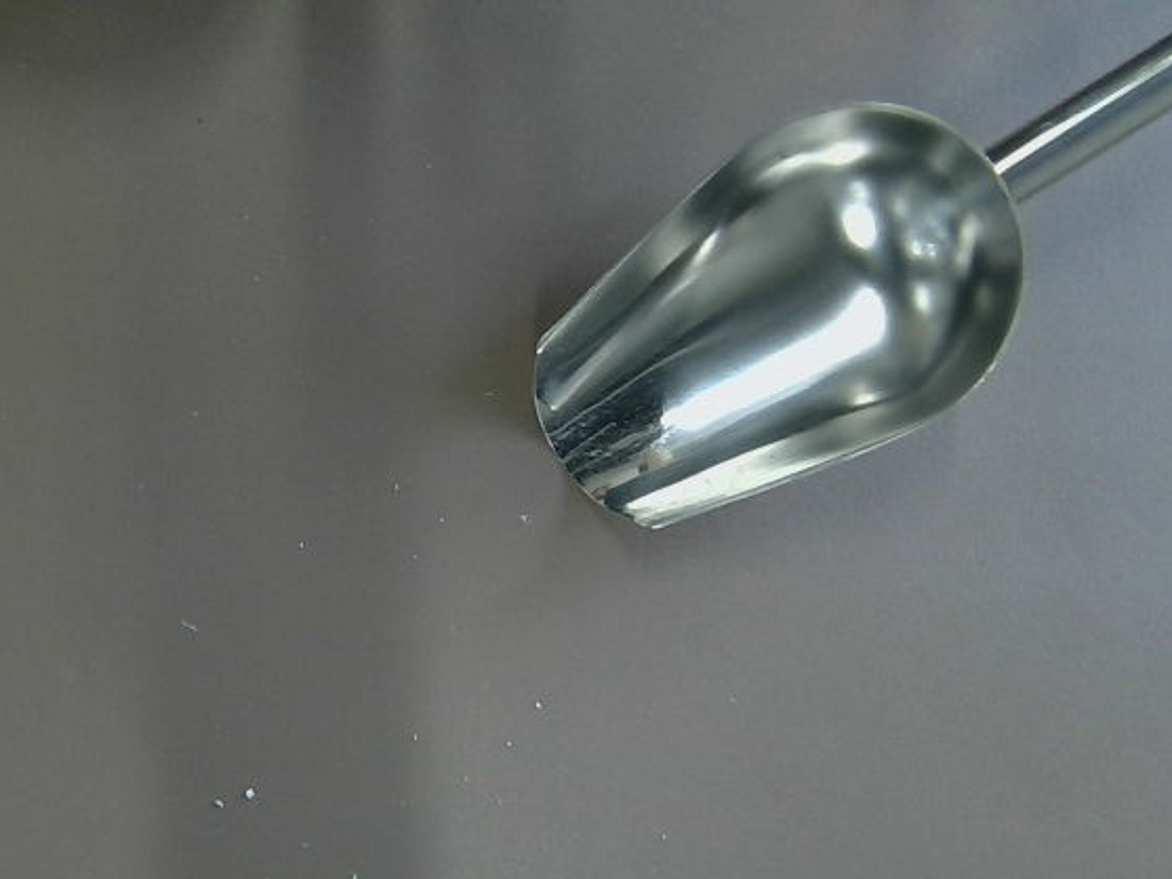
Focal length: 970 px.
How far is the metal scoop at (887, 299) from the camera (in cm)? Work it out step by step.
Physical size ≈ 9.4 cm
Opposite edges: (808, 119), (936, 412)
Size in the image = sqrt((936 - 808)^2 + (412 - 119)^2) = 320 px
Depth = focal length * physical size / size in the image = 970 * 9.4 / 320 = 28.5 cm
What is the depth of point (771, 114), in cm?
31.5
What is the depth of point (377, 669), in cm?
32.6
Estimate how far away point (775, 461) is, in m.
0.300
